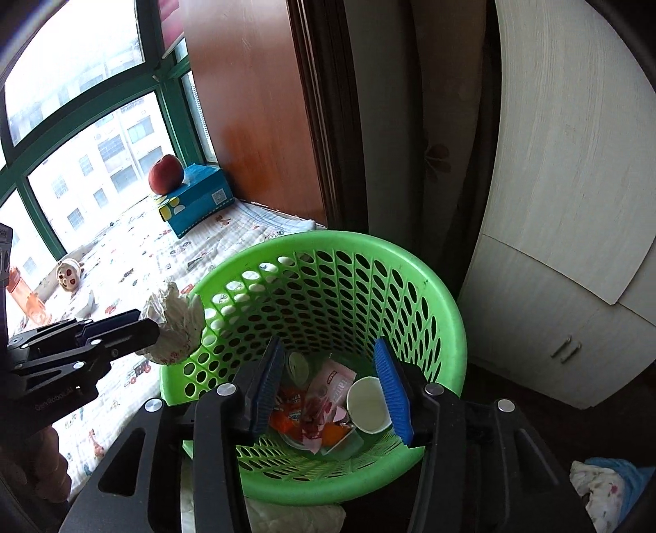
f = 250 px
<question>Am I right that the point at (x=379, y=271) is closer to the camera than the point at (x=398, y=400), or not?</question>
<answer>No</answer>
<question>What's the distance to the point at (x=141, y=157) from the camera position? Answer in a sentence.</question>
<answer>The camera is 651 mm from the point at (x=141, y=157).</answer>
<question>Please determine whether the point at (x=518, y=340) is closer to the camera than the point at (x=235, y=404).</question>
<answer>No</answer>
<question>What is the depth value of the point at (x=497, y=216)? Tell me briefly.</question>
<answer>386 mm, roughly.</answer>
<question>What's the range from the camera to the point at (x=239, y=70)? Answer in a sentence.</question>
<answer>It's roughly 260 mm from the lens.</answer>
